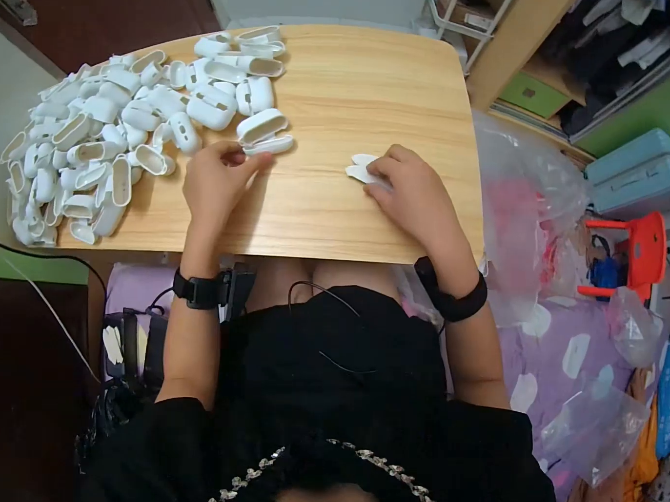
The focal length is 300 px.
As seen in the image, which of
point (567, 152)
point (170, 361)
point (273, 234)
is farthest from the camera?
point (567, 152)

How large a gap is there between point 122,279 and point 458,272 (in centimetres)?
57.8

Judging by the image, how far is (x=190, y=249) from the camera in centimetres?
29.4

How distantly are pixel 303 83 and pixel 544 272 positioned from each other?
0.937 meters

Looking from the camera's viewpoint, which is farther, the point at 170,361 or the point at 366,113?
the point at 366,113

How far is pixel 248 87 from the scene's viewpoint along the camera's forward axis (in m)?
0.359

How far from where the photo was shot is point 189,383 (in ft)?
0.922

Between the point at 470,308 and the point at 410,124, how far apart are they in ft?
0.852

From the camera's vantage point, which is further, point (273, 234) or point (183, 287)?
point (273, 234)

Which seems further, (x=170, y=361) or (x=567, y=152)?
(x=567, y=152)

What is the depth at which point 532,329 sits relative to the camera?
54.5 cm

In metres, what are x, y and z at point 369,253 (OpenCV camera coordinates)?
(0.042, 0.003, 0.374)

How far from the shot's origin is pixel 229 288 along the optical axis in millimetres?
327

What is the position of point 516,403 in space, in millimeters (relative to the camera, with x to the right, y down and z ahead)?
(427, 327, 526)

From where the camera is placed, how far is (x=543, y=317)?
0.547 metres

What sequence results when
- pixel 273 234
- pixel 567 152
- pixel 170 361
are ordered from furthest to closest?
pixel 567 152 > pixel 273 234 > pixel 170 361

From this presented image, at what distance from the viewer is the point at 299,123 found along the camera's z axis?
1.265 feet

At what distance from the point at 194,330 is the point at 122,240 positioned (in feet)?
0.644

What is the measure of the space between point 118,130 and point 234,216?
0.772 ft

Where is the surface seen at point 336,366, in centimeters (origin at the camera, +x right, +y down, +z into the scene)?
(0.5, 16.3, 40.7)

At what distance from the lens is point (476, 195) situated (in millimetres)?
388

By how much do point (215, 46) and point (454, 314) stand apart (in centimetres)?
50.6

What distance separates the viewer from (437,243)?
28.2 cm
